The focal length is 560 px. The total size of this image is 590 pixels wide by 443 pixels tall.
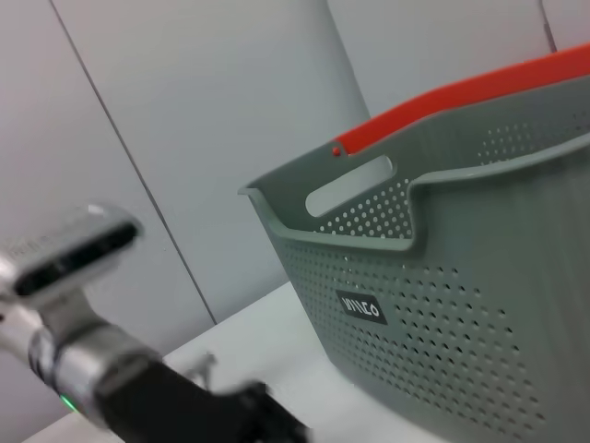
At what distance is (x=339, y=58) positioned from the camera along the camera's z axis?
2.906 feet

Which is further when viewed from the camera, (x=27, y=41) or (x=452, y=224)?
(x=27, y=41)

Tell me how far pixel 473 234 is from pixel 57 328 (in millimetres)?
293

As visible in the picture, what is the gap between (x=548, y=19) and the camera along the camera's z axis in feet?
1.65

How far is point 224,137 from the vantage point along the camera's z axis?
836mm

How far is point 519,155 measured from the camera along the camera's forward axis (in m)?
0.54

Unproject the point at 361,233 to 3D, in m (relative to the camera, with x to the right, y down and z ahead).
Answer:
(0.065, 0.010, 0.591)

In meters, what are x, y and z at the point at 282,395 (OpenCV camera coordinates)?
(-0.017, 0.167, 0.544)

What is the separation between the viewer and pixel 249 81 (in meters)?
0.84

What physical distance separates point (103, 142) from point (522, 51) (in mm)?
540

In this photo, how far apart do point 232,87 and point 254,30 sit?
8.9cm

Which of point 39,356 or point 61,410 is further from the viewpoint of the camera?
point 61,410

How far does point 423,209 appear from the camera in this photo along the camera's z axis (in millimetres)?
268

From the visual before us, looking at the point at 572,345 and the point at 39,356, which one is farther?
the point at 39,356

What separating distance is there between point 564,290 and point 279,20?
704 mm

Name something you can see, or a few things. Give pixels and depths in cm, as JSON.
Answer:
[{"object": "grey perforated storage bin", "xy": [462, 305], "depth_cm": 28.9}]

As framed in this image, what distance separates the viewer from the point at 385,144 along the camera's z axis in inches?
23.35

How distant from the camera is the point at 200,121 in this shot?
820 mm
